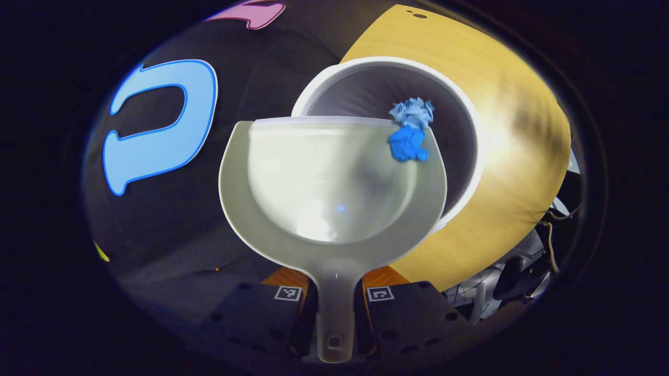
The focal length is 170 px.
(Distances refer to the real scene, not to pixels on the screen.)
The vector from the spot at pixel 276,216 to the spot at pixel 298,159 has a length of 5.8 cm.
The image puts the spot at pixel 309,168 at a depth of 13.4 cm.
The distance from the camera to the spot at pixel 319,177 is 13.5 cm.
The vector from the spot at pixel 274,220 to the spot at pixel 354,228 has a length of 6.6 cm.
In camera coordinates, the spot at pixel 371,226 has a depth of 13.0 cm.
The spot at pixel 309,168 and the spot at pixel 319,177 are 1.1 cm apart.
